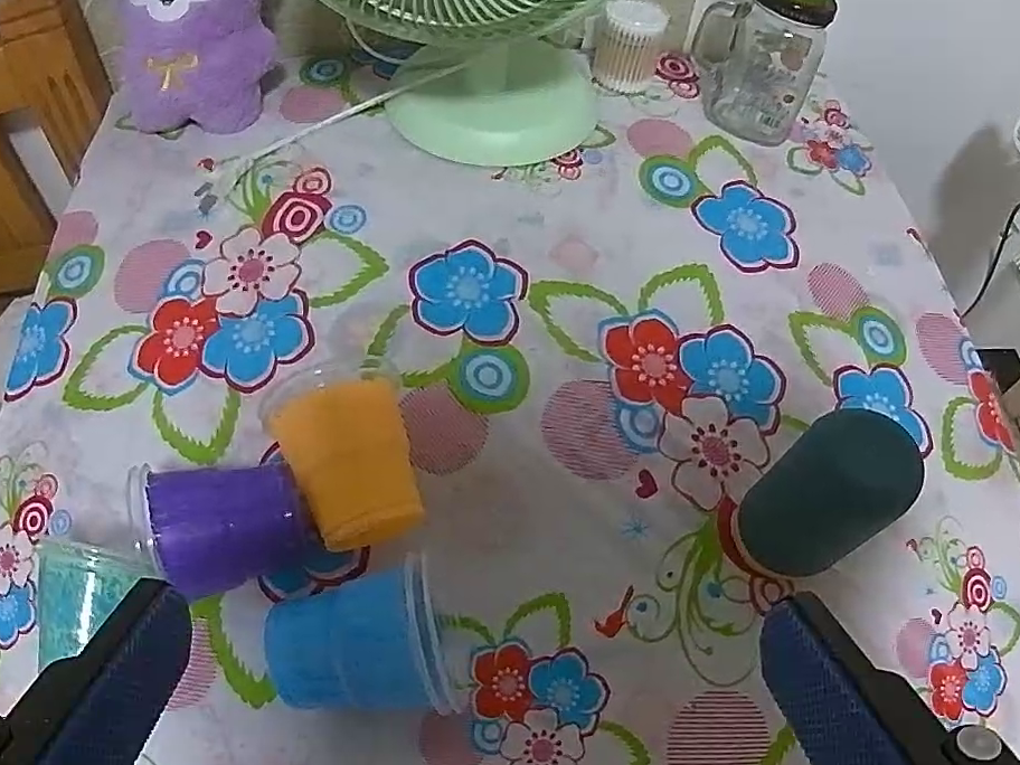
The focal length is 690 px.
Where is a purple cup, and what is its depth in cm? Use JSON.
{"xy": [213, 529], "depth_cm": 30.2}
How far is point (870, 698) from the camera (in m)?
0.075
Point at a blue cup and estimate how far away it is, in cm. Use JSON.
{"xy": [355, 645], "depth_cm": 27.3}
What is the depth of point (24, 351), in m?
0.417
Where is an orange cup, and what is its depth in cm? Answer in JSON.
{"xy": [337, 428], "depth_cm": 32.7}
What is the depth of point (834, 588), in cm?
34.8
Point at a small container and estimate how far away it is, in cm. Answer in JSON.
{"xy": [765, 39], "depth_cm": 45.4}
